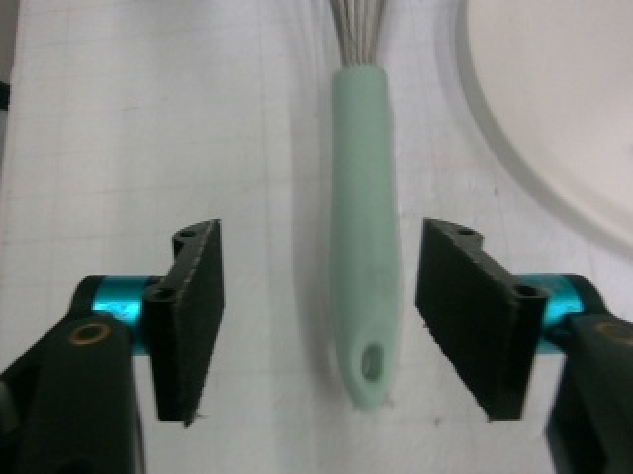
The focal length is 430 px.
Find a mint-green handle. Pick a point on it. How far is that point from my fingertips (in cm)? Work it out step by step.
Where the fingertips would meet: at (310, 261), depth ≈ 11.2 cm
Mint-green handle: at (364, 237), depth ≈ 15.4 cm
Ahead = object depth − fingertip depth = 15.4 − 11.2 = 4.2 cm
Right of the fingertips ≈ 2.3 cm
Down from the fingertips ≈ -0.6 cm
Distance = √(ahead² + right² + down²) = √(4.2² + 2.3² + (-0.6)²) = 4.8 cm
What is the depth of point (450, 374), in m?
0.162
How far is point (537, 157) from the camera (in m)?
0.167
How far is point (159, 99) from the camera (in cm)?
19.9
